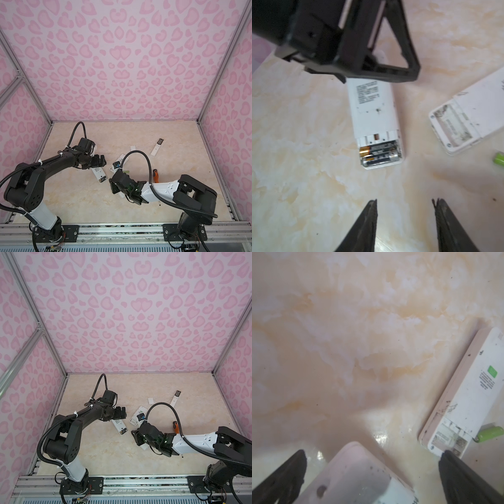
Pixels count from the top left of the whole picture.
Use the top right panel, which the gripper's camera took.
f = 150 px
Comparing the surface at (268, 74) and the white remote control seen at (374, 112), the more distant object is the surface at (268, 74).
The z-distance from the camera to the surface at (455, 208) is 12.9 centimeters.
Of the surface at (343, 126) and the surface at (287, 142), the lower depth value goes to the surface at (343, 126).
From the look of it, the surface at (425, 18) is 24.4 centimeters from the camera.
Of the surface at (486, 184) and the surface at (305, 98), the one farther from the camera is the surface at (305, 98).
In the real scene, the surface at (425, 18) and the white remote control seen at (374, 112) are separated by 19.7 centimeters, point to point.
